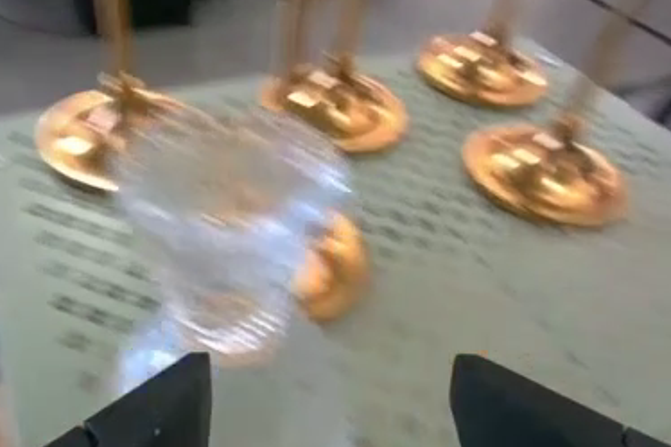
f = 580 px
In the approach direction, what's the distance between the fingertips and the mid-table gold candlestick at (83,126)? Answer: 14.3 centimetres more.
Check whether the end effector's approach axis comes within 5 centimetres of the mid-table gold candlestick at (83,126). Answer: No
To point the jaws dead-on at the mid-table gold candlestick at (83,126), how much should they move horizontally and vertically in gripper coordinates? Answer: The gripper should go 9.0 centimetres left and 3.2 centimetres up.
